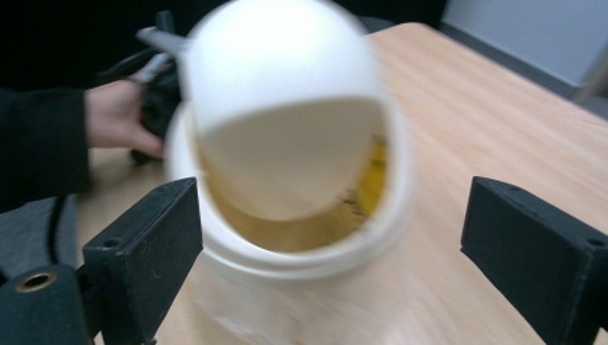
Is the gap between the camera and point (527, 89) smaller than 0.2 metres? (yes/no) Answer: no
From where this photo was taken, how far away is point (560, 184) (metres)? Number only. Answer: 0.329
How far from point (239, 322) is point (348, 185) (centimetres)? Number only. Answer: 16.2
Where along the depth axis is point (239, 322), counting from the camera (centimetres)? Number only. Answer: 25.8
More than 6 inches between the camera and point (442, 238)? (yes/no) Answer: yes
